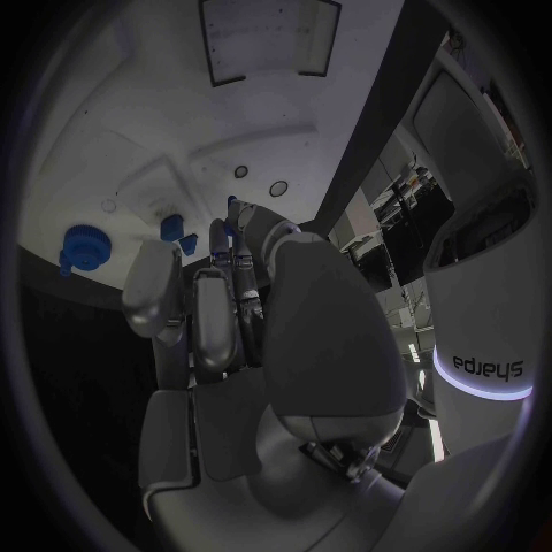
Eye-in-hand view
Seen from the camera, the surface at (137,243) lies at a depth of 14.0 cm.
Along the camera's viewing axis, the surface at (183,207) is 13.3 cm out.
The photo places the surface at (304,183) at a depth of 17.2 cm.
